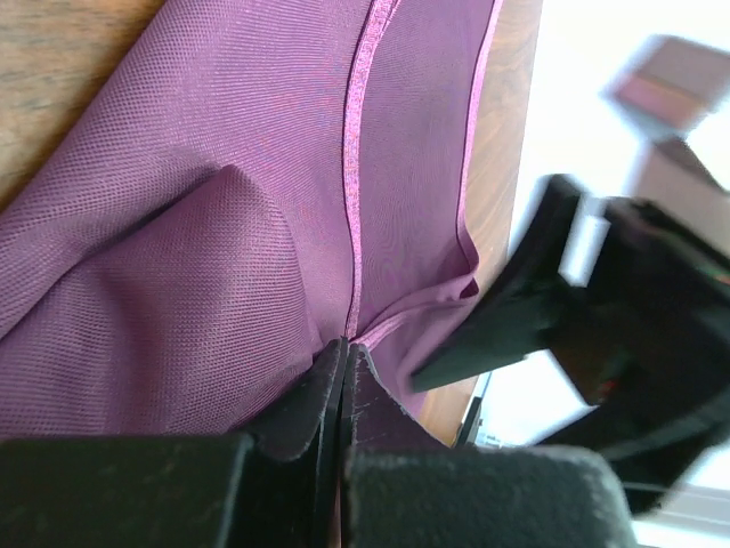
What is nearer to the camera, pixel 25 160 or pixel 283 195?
pixel 25 160

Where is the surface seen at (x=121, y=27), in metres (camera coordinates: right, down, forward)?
(-0.040, -0.039, 0.069)

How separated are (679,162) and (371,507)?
0.177 m

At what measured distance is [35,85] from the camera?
0.198 ft

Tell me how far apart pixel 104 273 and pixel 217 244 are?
1.8 centimetres

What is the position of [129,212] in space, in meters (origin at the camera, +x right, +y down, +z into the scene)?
(-0.040, -0.011, 0.073)

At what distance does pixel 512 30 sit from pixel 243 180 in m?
0.353

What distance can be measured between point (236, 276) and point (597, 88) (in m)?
0.605

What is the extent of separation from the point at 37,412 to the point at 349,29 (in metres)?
0.118

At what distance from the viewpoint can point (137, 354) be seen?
7.4 cm

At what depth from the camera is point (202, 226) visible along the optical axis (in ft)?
0.257

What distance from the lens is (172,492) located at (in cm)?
3.1

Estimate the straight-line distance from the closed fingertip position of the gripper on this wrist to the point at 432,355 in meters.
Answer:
0.077

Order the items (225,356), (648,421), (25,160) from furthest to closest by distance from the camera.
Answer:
(648,421) → (225,356) → (25,160)

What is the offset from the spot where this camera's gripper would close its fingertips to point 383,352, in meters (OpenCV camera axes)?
(0.013, 0.010, 0.059)

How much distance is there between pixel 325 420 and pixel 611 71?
0.607 meters

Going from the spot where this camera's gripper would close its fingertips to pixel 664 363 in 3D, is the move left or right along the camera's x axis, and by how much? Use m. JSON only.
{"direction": "right", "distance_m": 0.100}

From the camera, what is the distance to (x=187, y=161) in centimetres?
8.2

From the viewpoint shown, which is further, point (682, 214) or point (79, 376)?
point (682, 214)

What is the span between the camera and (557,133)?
1.921 ft

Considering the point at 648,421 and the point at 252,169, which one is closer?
the point at 252,169

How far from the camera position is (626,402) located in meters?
0.146

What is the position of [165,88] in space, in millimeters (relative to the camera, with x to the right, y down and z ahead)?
(-35, -32, 74)

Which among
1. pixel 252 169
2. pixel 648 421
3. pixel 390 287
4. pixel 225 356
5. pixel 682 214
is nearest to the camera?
pixel 225 356

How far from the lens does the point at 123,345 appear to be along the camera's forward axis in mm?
74

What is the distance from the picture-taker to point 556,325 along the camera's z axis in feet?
0.707

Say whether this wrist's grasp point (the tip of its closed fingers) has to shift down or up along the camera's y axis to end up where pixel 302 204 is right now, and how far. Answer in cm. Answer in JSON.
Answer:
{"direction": "up", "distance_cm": 4.5}
